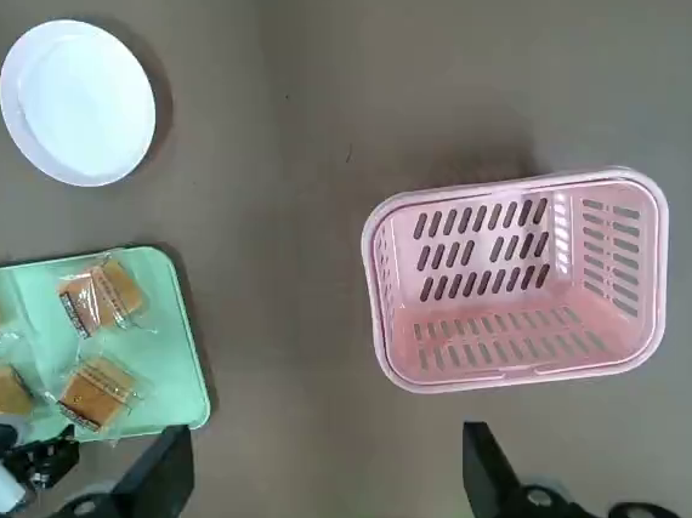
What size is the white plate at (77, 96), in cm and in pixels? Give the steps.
True size ≈ 18.4 cm
Edge pixels: (77, 22), (77, 185)
Size in pixels = 185 - 22 = 163 px
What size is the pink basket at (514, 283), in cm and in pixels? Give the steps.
True size ≈ 27.4 cm
Edge pixels: (370, 299), (665, 264)
Size in pixels = √((665 - 370)² + (299 - 264)²) = 297 px
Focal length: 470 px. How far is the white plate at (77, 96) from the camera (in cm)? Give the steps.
Depth = focal length · true size / size in pixels = 470 · 18.4 / 163 = 53.1 cm
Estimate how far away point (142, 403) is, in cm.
66.2
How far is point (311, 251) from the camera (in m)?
0.59
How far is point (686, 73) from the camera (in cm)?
51.8
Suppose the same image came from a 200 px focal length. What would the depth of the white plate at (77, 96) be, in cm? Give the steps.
Depth = focal length · true size / size in pixels = 200 · 18.4 / 163 = 22.6 cm
